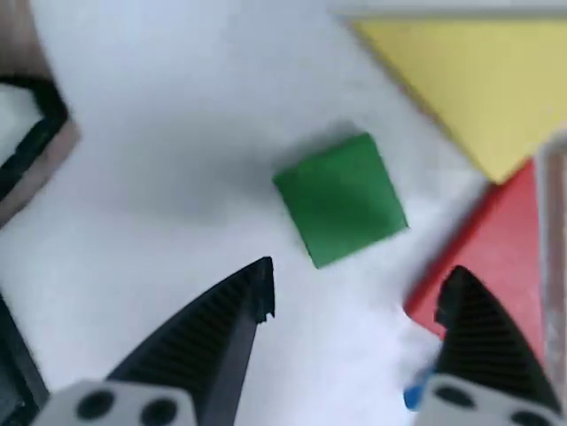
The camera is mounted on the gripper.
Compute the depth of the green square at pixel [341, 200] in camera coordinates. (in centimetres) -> About 13 cm.
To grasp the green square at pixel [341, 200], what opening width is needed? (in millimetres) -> About 35 mm.
